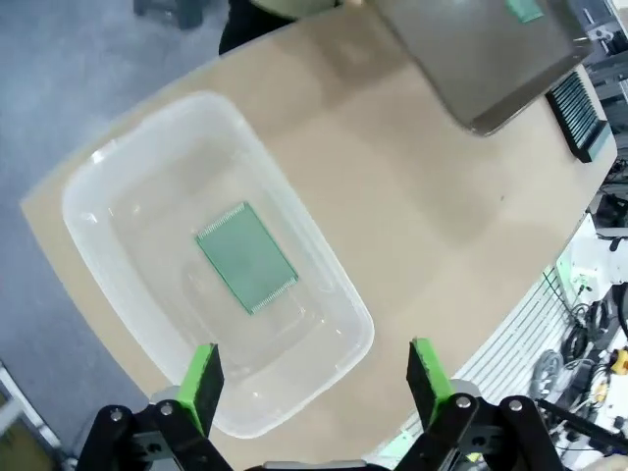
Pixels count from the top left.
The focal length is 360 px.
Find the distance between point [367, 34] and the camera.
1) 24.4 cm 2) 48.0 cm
2
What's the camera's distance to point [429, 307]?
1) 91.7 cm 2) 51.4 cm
2
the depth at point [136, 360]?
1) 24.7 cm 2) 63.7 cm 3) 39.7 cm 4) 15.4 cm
3
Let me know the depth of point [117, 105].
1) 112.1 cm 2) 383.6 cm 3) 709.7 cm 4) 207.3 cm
1
